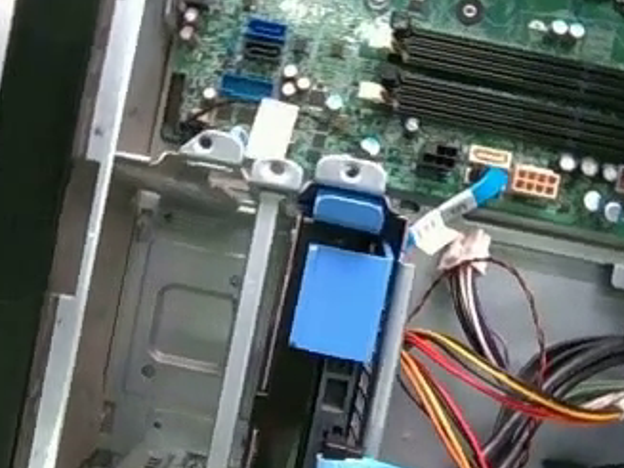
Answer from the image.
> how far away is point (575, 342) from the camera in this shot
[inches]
~11.7 in
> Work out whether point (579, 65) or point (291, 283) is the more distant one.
point (579, 65)
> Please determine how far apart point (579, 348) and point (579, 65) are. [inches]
~4.6 in
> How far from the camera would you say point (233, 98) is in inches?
~12.7 in
